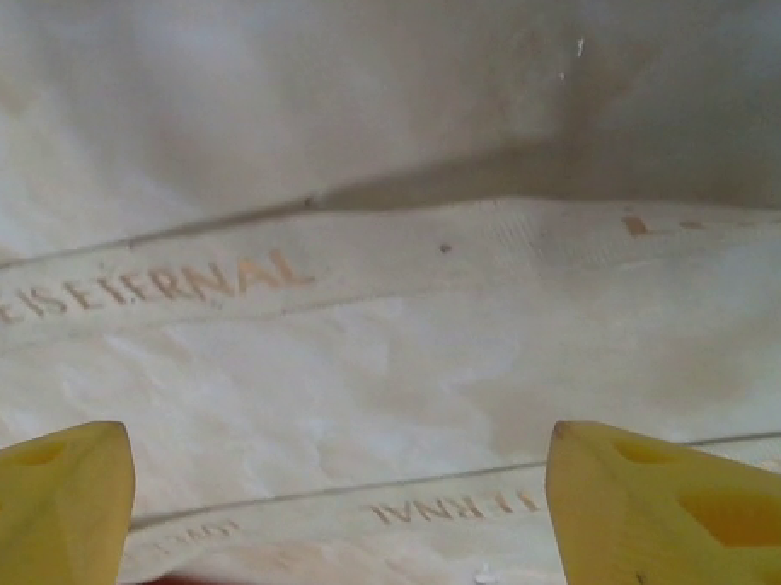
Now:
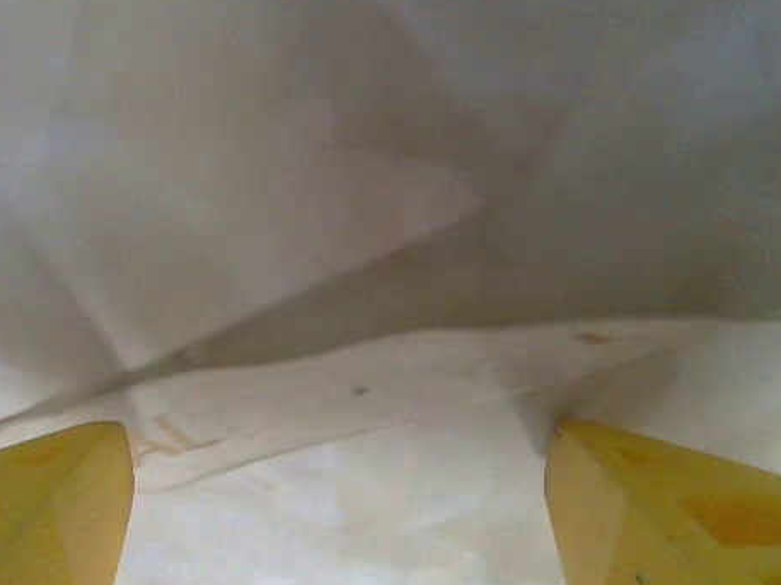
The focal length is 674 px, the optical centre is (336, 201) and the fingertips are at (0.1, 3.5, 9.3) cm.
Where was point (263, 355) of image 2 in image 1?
[376, 208]
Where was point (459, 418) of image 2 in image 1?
[515, 286]
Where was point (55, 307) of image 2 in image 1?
[221, 148]
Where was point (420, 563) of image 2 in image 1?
[438, 421]
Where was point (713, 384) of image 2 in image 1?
[721, 284]
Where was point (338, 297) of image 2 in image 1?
[453, 167]
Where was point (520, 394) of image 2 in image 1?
[569, 272]
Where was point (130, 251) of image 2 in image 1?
[301, 107]
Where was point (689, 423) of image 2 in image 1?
[694, 318]
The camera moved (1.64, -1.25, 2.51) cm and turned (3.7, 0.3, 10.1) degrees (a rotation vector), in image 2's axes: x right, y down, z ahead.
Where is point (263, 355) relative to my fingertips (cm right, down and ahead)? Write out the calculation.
In image 1: (376, 208)
Lens distortion: small
Corrected for the turn = (376, 208) rotated by (-3.7, -0.3, -10.1) degrees = (377, 245)
Shift in x = 377 − 263 = 114 px
Pixels from centre = 377 − 336 = 41 px
Depth = (focal length × move right − pixels from centre × move ahead) / shift = (674 × 1.64 − 41 × 2.51) / 114 = (1105.36 − 102.91) / 114 = 1002.45 / 114 = 8.8 cm
Right of the camera = (x − centre x) × depth / focal length = (263 − 336) × 8.8 / 674 = -1.0 cm
Down from the camera = (y − centre y) × depth / focal length = (355 − 201) × 8.8 / 674 = 2.0 cm
From the fingertips = (right, down, depth) − fingertips = (-1.0, 2.0, 8.8) − (0.1, 3.5, 9.3) = (-1.1, -1.5, -0.5) cm
Would closing now pinch that exact spot? maybe
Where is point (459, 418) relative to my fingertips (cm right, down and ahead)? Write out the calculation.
In image 1: (515, 286)
Lens distortion: small
Corrected for the turn = (515, 286) rotated by (-3.7, -0.3, -10.1) degrees = (529, 297)
Shift in y = 297 − 418 = -121 px
Pixels from centre = 297 − 201 = 96 px
Depth = (focal length × move down − pixels from centre × move ahead) / shift = (674 × (-1.25) − 96 × 2.51) / (-121) = (-842.5 − 240.96) / (-121) = -1083.46 / (-121) = 9.0 cm
Right of the camera = (x − centre x) × depth / focal length = (459 − 336) × 9.0 / 674 = 1.6 cm
Down from the camera = (y − centre y) × depth / focal length = (418 − 201) × 9.0 / 674 = 2.9 cm
From the fingertips = (right, down, depth) − fingertips = (1.6, 2.9, 9.0) − (0.1, 3.5, 9.3) = (1.5, -0.6, -0.3) cm
Would closing now pinch that exact spot? yes
